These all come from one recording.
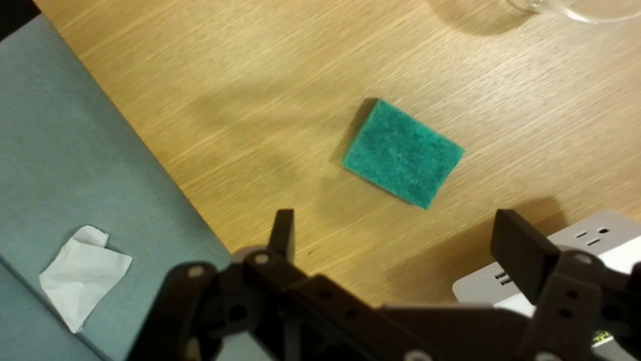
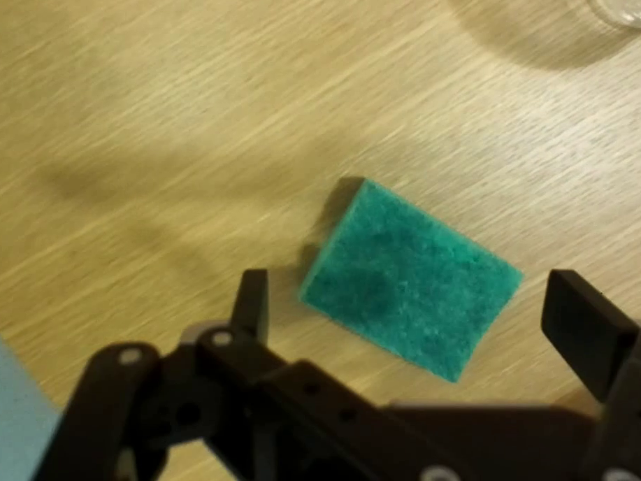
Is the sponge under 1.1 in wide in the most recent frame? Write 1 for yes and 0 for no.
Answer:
0
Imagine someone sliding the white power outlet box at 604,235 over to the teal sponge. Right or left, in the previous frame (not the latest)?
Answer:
left
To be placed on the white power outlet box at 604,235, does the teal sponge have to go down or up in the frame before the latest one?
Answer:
down
